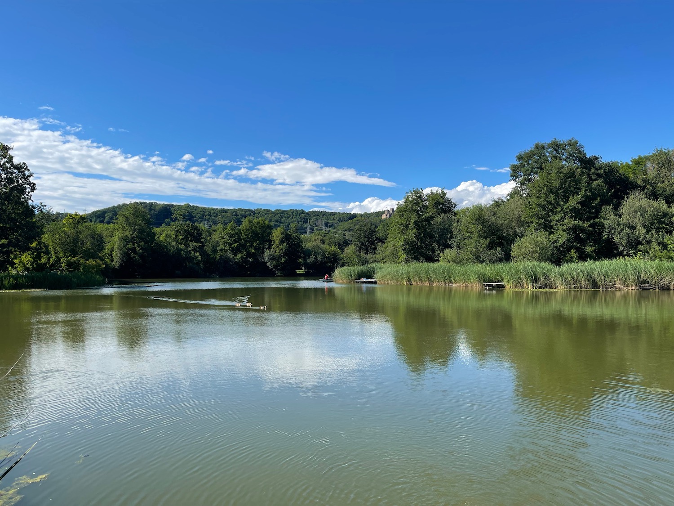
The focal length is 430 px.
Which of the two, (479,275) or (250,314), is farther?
(479,275)

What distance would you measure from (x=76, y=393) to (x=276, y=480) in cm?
436

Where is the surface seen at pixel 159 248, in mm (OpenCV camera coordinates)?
(-25930, -590, 63312)

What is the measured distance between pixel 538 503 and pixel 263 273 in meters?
77.0

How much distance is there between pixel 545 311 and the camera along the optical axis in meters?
16.6

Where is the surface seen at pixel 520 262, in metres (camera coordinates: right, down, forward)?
(13.32, 0.72, 31.48)

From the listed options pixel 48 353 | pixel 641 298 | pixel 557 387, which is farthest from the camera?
pixel 641 298

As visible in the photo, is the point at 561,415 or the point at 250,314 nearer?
the point at 561,415

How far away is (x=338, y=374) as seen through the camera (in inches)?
297

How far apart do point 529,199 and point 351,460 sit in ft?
132

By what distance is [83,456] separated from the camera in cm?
453

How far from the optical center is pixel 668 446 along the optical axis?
4598mm

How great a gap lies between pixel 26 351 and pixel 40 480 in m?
6.82

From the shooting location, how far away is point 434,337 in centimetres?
1119

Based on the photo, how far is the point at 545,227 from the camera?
38.3 metres

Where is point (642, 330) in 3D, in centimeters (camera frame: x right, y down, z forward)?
(830, 210, 1177)

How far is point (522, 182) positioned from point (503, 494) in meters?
50.6

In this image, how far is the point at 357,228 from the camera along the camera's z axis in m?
66.4

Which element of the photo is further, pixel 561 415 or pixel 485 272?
pixel 485 272

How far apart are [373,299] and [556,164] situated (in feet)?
79.9

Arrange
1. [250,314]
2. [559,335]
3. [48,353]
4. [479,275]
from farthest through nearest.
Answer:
[479,275] > [250,314] > [559,335] > [48,353]

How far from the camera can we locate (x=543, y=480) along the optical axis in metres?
3.93

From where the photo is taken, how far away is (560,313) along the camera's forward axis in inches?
628
